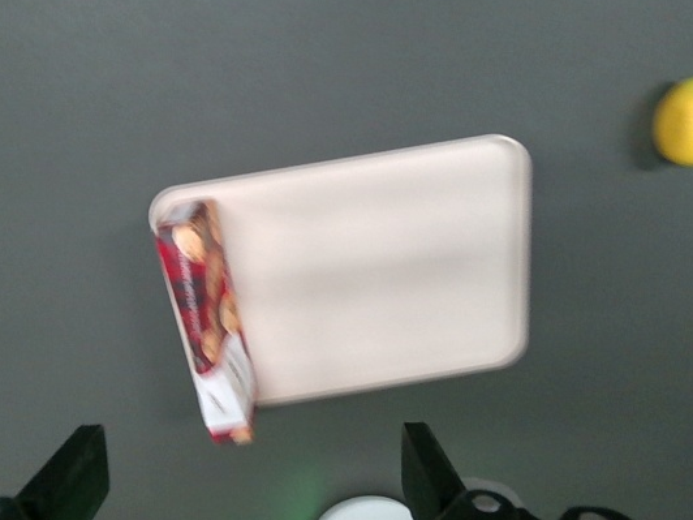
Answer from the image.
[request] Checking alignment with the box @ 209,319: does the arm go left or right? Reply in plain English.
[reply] For alignment with the box @ 209,319, the direction of travel is left.
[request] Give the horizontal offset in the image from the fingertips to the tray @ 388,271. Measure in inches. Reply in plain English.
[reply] The arm's lateral step to align the jaws with the tray @ 388,271 is 4.7 inches to the right.
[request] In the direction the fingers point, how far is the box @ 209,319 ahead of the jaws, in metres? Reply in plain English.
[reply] The fingertips would come level with the box @ 209,319 after a forward move of 0.276 metres.
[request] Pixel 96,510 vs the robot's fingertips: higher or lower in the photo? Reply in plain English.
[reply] In the photo, pixel 96,510 appears lower than the robot's fingertips.
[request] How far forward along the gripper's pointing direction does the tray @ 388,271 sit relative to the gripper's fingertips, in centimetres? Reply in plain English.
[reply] Only counting the approach direction, the tray @ 388,271 is forward of the fingertip plane by 36.8 centimetres.
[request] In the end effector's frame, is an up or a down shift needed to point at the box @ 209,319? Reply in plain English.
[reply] In the gripper frame, pointing straight at the box @ 209,319 requires the gripper to move down.
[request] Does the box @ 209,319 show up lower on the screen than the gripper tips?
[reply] No.
